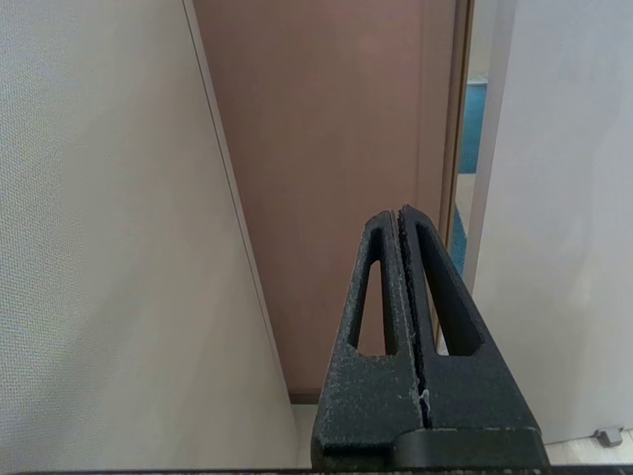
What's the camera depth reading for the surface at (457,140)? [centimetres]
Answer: 58.8
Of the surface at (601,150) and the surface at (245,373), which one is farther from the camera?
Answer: surface at (245,373)
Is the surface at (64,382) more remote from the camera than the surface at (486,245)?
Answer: no
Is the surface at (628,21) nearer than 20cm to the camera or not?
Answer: no
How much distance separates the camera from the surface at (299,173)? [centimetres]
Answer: 63.9
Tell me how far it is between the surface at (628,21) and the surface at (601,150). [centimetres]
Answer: 12.8
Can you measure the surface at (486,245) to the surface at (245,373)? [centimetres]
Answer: 34.0
